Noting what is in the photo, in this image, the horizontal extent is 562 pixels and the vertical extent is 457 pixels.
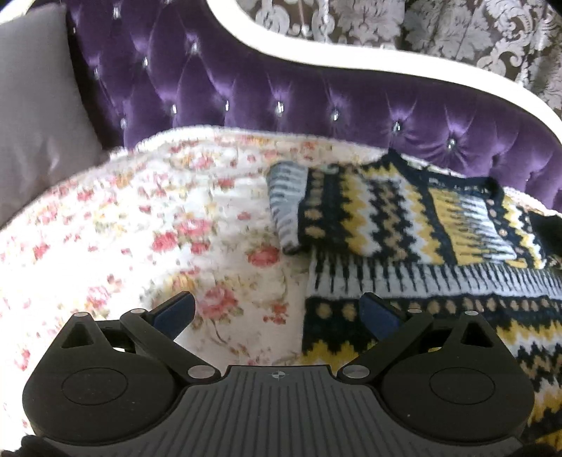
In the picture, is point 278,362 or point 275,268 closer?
point 278,362

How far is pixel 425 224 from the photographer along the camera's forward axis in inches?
8.24

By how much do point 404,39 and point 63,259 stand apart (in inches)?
22.47

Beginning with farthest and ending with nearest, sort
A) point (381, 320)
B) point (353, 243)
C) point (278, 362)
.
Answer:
point (353, 243)
point (278, 362)
point (381, 320)

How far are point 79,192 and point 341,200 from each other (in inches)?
12.07

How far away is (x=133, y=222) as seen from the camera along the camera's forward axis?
8.56 inches

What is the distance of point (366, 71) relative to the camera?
329 millimetres

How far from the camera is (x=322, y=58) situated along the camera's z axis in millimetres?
346

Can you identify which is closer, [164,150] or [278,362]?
[278,362]

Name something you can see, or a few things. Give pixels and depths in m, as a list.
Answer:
- knitted sweater (403, 225): 0.206 m
- flowery bedspread (147, 225): 0.217 m

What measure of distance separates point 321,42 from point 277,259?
39.7cm

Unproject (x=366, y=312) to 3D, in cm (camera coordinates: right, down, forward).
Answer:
(4.5, 3.9, 12.2)

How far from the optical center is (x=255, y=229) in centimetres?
22.1

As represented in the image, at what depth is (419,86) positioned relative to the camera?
305 mm

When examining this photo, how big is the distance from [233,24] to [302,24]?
0.119m

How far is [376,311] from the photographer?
0.367 feet

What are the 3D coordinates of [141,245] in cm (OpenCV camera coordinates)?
(-11.3, 0.9, 19.8)

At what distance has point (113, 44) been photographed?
0.990ft
